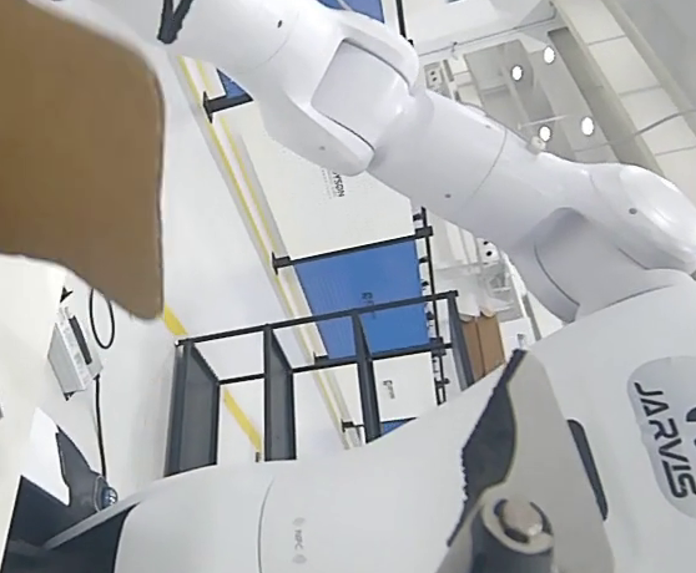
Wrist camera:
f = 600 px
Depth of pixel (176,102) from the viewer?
Estimated at 2962 mm.
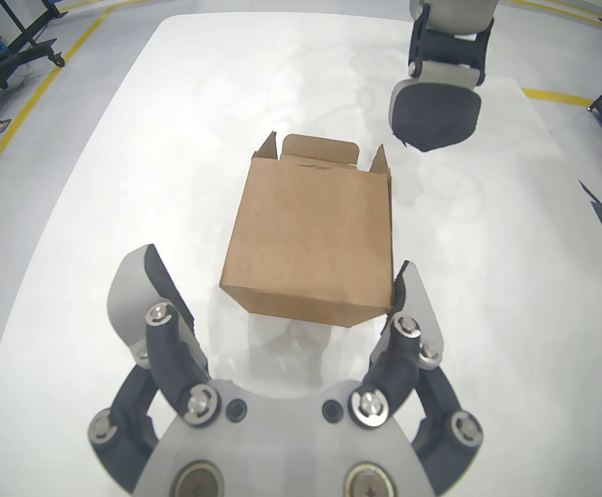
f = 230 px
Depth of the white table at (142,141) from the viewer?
Estimated at 250 mm.
